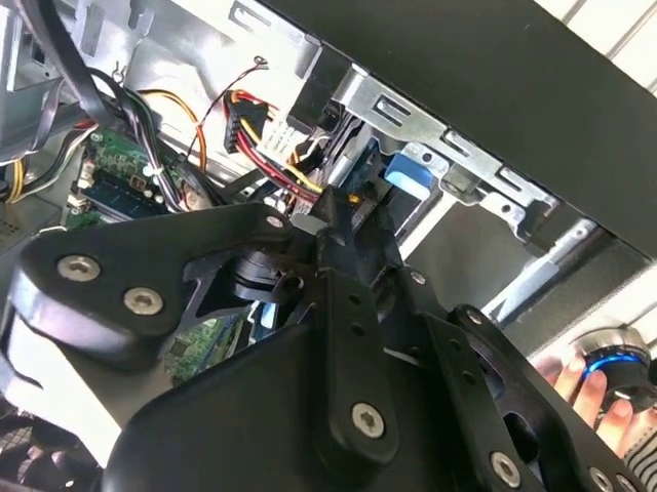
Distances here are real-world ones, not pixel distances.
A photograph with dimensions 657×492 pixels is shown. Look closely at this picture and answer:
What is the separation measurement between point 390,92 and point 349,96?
0.012 metres

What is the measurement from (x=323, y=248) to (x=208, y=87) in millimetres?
218

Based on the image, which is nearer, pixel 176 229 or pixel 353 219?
pixel 176 229

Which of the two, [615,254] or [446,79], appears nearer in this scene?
[446,79]

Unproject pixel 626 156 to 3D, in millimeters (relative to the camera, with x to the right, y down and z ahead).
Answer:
(89, -26, 119)

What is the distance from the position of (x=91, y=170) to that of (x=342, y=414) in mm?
315

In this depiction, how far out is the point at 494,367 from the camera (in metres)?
0.105

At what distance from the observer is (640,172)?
0.397 feet

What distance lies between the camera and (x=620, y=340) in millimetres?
366

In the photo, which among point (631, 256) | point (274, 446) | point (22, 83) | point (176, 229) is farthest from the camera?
point (22, 83)

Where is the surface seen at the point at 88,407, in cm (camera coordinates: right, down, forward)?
(-3.7, 2.6, 6.3)

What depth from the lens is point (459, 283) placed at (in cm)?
22.9

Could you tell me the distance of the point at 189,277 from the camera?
0.088 m

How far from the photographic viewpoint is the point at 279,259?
0.112 m

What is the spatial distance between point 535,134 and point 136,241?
0.361 feet

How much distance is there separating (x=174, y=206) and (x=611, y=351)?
390 mm

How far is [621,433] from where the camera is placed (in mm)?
350

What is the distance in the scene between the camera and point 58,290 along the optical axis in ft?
0.209

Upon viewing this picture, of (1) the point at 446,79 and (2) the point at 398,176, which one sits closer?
(1) the point at 446,79

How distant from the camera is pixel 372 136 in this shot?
0.491ft

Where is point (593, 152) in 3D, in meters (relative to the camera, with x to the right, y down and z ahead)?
(0.079, -0.027, 0.119)

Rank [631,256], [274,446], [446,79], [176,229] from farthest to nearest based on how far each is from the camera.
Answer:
[631,256] > [446,79] > [176,229] > [274,446]

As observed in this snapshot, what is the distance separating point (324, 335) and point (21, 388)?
0.183ft
